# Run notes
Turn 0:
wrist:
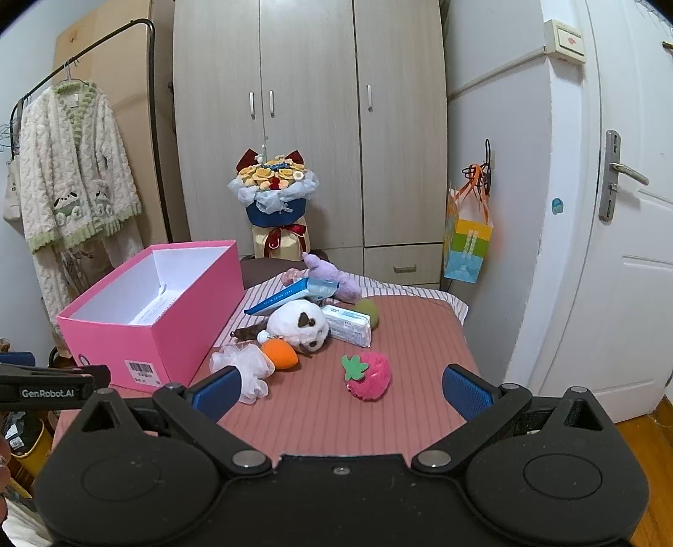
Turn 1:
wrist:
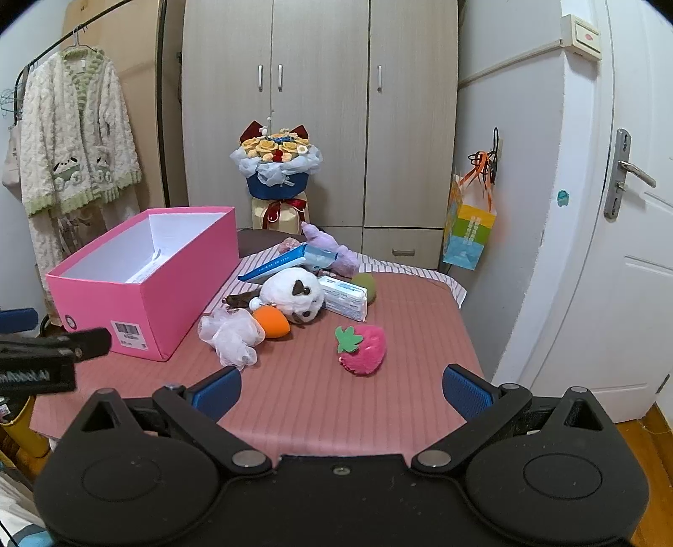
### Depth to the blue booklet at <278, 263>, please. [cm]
40.8

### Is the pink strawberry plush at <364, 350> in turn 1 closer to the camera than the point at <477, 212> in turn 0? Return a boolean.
true

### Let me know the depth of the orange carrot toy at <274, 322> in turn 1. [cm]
37.0

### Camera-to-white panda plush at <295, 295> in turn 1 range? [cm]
37.9

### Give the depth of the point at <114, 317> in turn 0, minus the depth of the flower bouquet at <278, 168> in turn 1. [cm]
-37.8

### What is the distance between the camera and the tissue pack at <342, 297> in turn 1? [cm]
41.6

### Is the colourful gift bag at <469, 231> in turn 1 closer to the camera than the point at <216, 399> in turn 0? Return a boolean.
false

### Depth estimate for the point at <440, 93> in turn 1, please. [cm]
95.1

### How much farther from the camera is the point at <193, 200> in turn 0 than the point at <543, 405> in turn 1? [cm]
101.8

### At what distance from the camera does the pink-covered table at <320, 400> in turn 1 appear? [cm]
30.6

